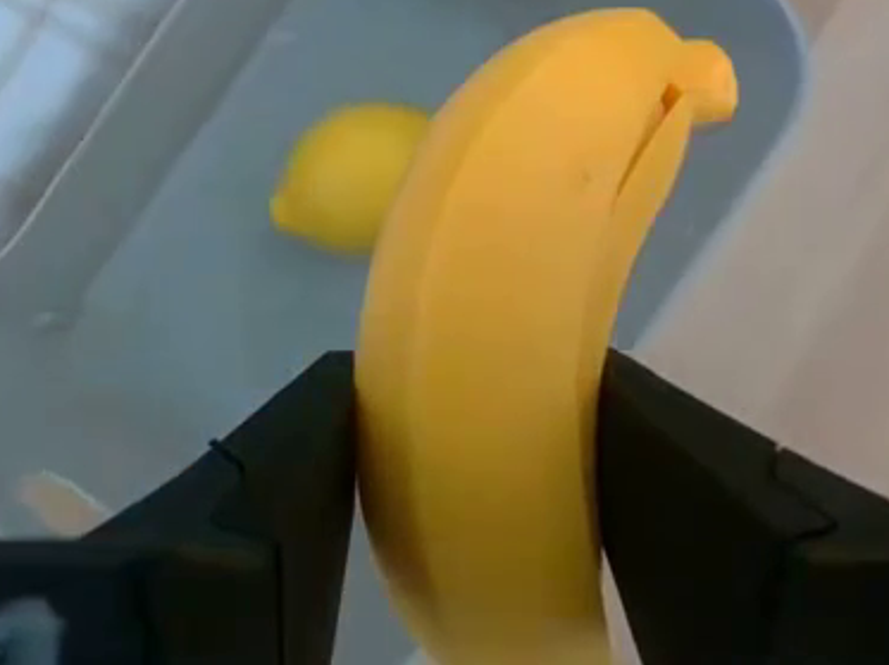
If the end effector wanted to touch the lemon, how should it shift along each of its own axes? Answer in centimeters. -> Head 2.0 centimeters to the left, 0.9 centimeters up and 9.9 centimeters forward.
I'm the arm. In my wrist camera, how far is the banana above or below where I'm pointing? Answer in centimeters. -> Should be 3.3 centimeters up.
